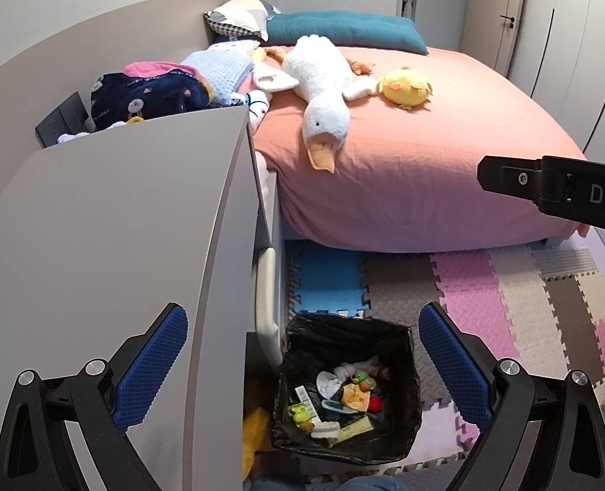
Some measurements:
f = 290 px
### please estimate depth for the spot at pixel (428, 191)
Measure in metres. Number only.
0.825

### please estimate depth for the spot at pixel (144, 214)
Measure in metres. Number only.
0.239

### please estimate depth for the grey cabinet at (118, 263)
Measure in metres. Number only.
0.205

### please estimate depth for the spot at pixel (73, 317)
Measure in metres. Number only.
0.172

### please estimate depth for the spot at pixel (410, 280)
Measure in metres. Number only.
1.020

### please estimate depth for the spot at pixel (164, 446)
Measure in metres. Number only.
0.124

